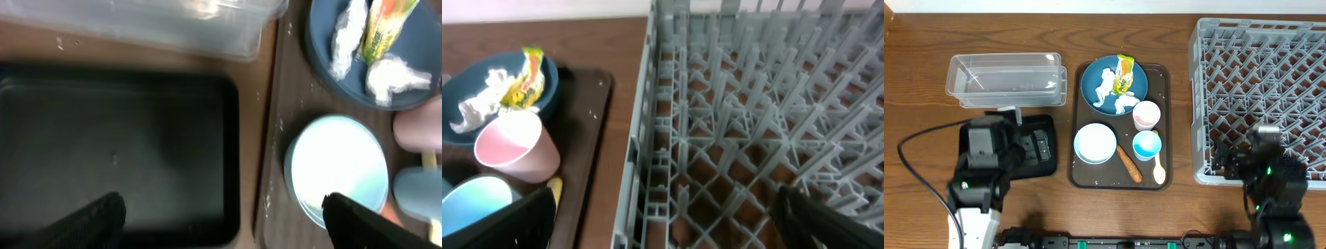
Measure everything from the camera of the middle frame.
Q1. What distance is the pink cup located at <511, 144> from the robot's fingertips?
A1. 28.1 centimetres

